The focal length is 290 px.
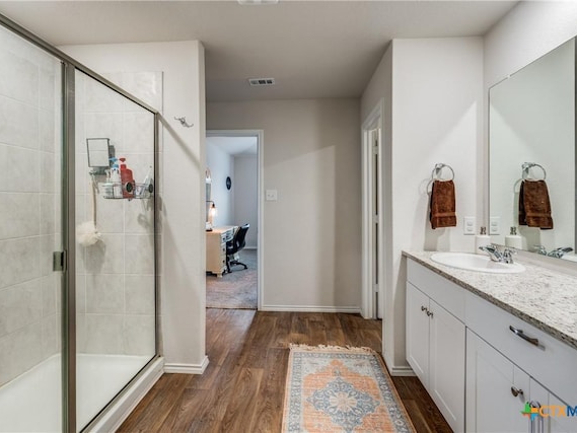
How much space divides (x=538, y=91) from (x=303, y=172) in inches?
80.6

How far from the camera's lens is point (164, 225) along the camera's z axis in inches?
82.7

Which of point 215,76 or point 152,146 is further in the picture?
point 215,76

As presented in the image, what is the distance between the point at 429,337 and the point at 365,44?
200 cm

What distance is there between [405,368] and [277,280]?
1.60 m

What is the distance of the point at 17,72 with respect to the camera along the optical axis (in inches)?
62.5

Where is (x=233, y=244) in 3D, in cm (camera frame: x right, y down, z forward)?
(-98, 51, 522)

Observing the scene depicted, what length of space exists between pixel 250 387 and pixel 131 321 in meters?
0.94

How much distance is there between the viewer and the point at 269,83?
2.81 meters

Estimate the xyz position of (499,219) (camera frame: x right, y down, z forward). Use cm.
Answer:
(134, 2, 189)

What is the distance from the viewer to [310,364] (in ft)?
7.16

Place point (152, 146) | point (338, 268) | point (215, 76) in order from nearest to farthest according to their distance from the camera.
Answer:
1. point (152, 146)
2. point (215, 76)
3. point (338, 268)

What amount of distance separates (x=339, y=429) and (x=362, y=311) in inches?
67.4

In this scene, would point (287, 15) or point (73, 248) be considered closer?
point (73, 248)

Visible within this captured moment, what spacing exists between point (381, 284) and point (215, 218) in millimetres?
4250

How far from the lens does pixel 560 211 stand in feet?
4.84

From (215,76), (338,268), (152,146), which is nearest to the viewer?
(152,146)

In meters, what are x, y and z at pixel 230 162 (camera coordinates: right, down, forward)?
(-1.54, -1.43, 7.78)

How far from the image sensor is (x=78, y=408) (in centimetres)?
142

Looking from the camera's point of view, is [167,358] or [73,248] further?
[167,358]

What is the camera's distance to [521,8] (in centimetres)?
171

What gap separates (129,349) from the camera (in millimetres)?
1990

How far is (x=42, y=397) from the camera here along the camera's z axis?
4.81 feet
